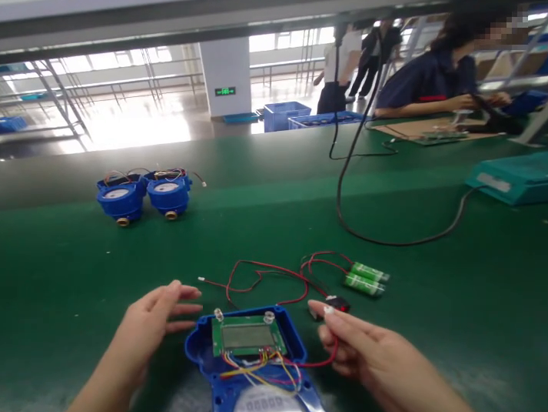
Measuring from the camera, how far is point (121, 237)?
0.480 metres

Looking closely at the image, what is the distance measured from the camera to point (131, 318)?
0.792ft

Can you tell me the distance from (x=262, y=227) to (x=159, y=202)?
0.229 m

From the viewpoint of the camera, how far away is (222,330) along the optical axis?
24.8 centimetres

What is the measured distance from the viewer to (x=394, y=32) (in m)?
4.271

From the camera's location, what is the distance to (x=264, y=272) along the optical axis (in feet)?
1.393

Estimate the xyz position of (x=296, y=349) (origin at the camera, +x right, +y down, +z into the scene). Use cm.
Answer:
(1.7, 17.5, 24.9)

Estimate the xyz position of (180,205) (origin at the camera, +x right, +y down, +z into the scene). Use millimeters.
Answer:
(-206, -2, 515)

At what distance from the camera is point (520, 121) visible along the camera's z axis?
1.007 meters

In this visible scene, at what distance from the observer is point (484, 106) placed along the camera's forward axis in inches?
39.83

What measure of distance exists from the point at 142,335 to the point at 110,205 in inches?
14.38

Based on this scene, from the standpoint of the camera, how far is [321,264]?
43.9cm

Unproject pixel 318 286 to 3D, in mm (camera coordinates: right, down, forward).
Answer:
(61, 159, 410)

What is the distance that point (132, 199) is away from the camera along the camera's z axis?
489mm
